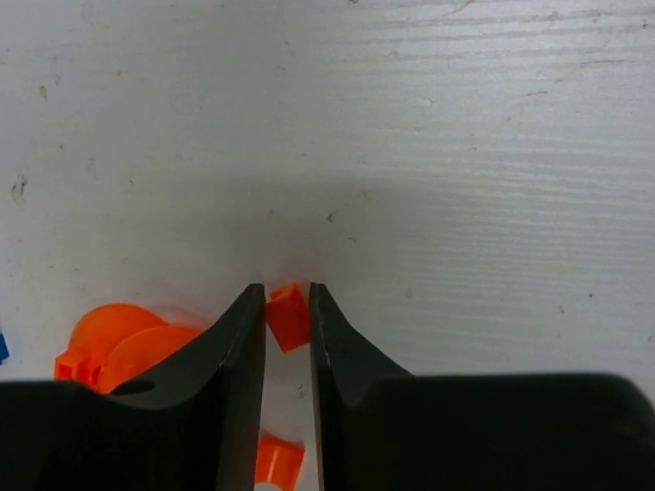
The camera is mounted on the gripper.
Depth comparison between the point at 594,207 and the point at 210,289: which is farther?
=> the point at 210,289
depth of the point at 191,329
Measure in mm.
=> 160 millimetres
In this picture, how far from the camera is the point at 90,383? Measure in mm.
=> 157 millimetres
the depth at the point at 127,47? Measure in mm.
=> 145 millimetres
Can you tell how far the point at 446,350 is from the camera? Measure in mm.
=> 154 millimetres
Check whether the distance from the camera to the point at 3,101 is below 260 millimetres.
=> yes
how far apart the point at 90,383 and the point at 191,329
Measure in mm.
=> 38 millimetres
How distant is the point at 210,289 from the point at 594,207? Measure in mm.
=> 120 millimetres
